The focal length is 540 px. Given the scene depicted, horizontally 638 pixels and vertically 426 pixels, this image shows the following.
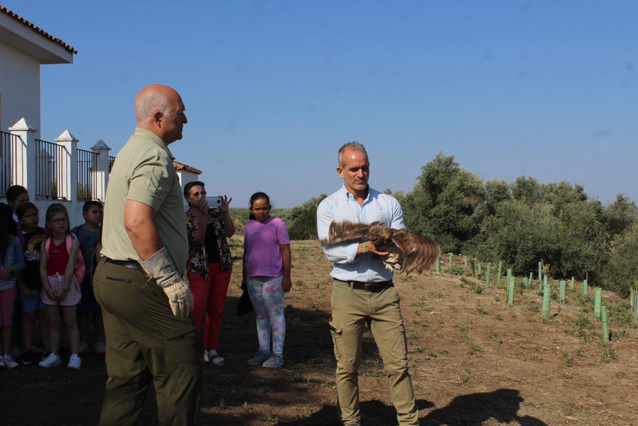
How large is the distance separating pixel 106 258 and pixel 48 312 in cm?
319

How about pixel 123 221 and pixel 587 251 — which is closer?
pixel 123 221

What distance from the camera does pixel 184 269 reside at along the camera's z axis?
3.00 m

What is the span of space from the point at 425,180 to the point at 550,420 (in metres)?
30.7

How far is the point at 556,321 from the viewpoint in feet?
35.6

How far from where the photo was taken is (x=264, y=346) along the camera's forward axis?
5.86m

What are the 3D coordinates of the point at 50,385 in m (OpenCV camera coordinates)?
(-2.40, 1.54, 4.87)

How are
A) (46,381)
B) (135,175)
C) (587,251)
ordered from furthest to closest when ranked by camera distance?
(587,251)
(46,381)
(135,175)

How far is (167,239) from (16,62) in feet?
45.2

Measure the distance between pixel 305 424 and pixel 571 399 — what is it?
3003 millimetres

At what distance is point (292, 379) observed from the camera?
5387 mm

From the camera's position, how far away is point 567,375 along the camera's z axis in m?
6.72

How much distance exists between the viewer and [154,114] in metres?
2.84

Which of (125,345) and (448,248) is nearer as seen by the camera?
(125,345)

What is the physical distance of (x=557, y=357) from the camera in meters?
7.83

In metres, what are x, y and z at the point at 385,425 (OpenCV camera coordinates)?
(0.53, 1.68, 4.33)

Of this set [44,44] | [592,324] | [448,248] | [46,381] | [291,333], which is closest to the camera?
[46,381]

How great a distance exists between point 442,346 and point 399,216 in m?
4.54

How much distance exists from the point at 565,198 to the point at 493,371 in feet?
137

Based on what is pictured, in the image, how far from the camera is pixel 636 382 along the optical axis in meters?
6.53

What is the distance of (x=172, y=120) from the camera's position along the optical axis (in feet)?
9.44

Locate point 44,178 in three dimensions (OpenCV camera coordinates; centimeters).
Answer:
(-655, -83, 1302)

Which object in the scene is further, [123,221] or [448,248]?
[448,248]
